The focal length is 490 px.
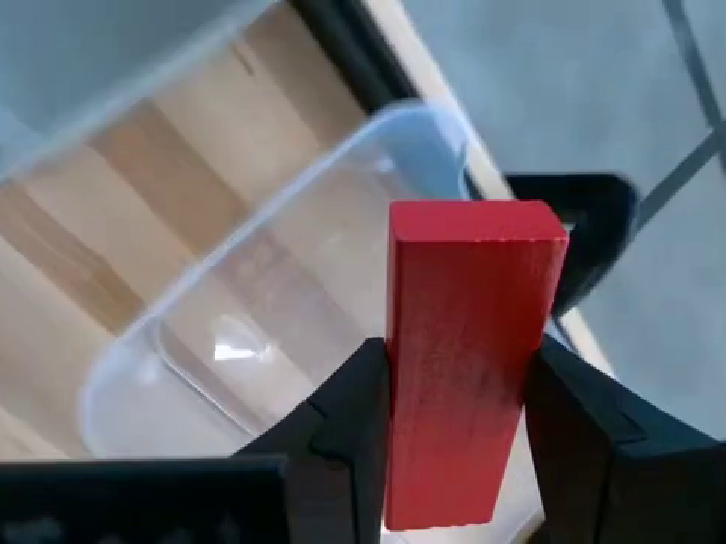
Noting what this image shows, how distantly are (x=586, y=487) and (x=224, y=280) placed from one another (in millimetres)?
181

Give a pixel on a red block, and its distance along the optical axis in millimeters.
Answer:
[471, 363], 92 millimeters

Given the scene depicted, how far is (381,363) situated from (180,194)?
0.482 ft

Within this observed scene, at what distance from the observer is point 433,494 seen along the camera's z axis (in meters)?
0.114

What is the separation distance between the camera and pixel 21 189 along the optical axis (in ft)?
0.614

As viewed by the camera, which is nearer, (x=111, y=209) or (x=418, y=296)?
(x=418, y=296)

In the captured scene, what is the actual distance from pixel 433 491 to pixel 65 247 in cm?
16.4

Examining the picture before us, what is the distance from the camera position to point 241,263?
0.220 metres

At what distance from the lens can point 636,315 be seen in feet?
4.630

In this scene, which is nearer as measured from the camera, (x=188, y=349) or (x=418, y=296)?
(x=418, y=296)

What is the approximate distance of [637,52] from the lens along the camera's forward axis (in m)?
1.294

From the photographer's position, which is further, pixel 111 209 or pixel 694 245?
pixel 694 245

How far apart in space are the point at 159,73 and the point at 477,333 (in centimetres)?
17.2

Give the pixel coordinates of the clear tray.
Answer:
[260,272]

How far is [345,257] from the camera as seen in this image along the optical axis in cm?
23.5

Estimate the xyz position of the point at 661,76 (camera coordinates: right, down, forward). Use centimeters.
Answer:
(86.1, -56.5, 133.8)

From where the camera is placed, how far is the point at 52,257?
0.193 m

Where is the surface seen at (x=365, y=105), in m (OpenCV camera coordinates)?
(0.001, -0.075, 0.222)

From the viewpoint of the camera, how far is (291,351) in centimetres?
23.3
